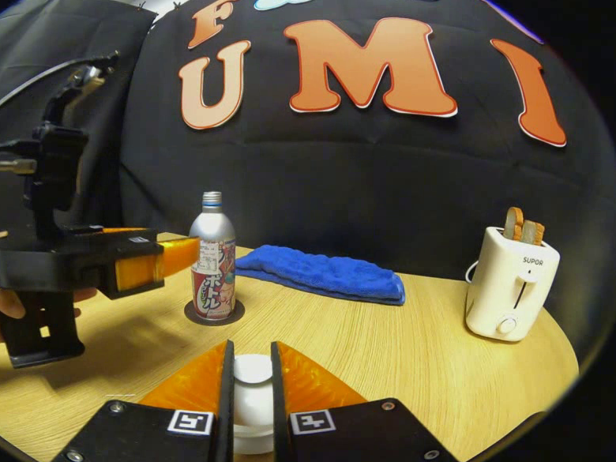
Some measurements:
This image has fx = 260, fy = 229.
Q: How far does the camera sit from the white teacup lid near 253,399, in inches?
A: Depth: 3.6 in.
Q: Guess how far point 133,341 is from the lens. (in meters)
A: It's 0.244 m away.
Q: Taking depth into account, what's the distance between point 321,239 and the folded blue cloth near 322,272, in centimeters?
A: It comes to 13.0 cm.
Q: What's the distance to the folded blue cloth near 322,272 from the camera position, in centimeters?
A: I'd say 51.4 cm.
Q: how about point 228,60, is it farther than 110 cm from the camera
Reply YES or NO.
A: NO.
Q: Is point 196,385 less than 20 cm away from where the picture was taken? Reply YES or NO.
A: YES.
